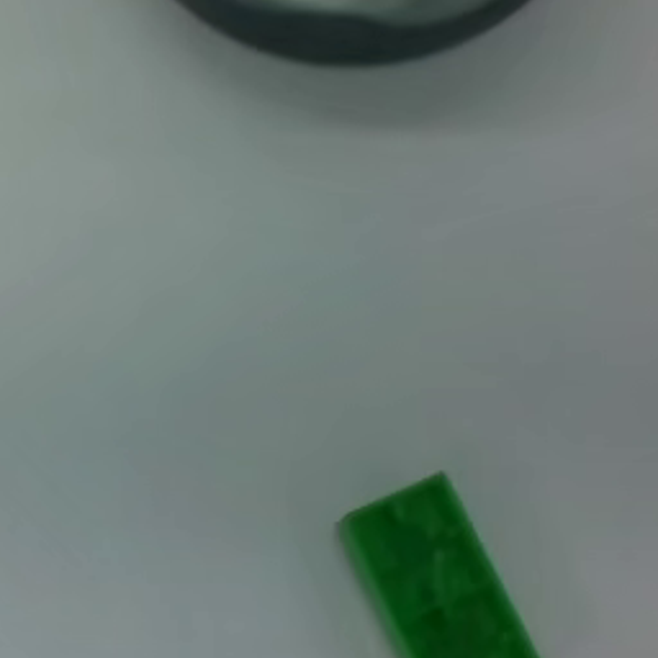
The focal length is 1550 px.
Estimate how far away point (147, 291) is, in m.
0.23
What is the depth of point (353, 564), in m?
0.22
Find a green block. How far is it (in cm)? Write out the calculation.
Pixel: (427, 571)
Endpoints: (389, 629), (494, 575)
Span in the image = sqrt((494 - 389)^2 + (629 - 575)^2) = 118 px
Actual span: about 1.6 cm
Distance from the camera = focal length * actual span / span in the image = 1550 * 1.6 / 118 = 21.0 cm
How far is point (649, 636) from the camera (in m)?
0.22
